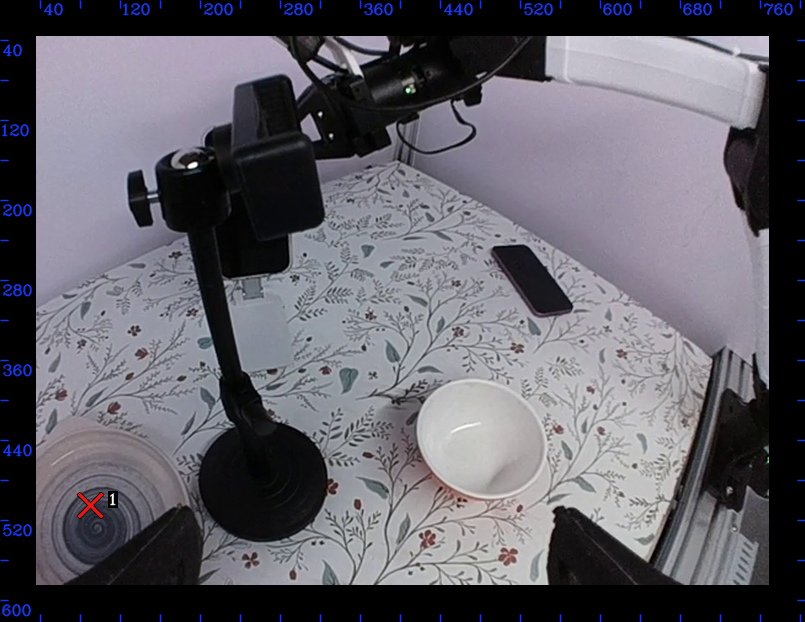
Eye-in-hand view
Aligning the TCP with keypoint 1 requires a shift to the left.
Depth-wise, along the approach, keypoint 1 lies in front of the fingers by 13 cm.
